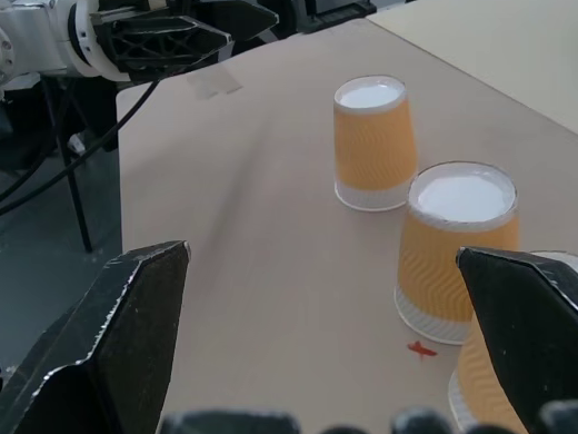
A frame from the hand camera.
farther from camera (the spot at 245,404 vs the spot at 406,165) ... The spot at 406,165
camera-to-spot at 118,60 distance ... 30.0 centimetres
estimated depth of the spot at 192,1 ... 28.7 centimetres
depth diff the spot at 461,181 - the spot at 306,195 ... -15.4 centimetres
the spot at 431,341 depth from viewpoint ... 25.5 centimetres
